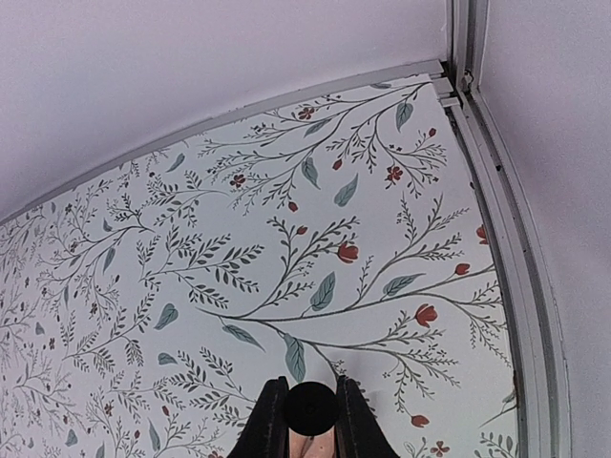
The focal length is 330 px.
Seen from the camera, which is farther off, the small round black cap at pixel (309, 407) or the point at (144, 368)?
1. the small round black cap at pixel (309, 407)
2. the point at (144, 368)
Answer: 2.
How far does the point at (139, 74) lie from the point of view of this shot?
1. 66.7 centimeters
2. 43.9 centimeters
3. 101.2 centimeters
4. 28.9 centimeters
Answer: 4.
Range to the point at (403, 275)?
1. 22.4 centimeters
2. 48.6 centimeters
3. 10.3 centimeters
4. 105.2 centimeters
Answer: 1.
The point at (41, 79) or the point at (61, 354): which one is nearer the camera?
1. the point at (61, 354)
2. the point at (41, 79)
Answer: 2.
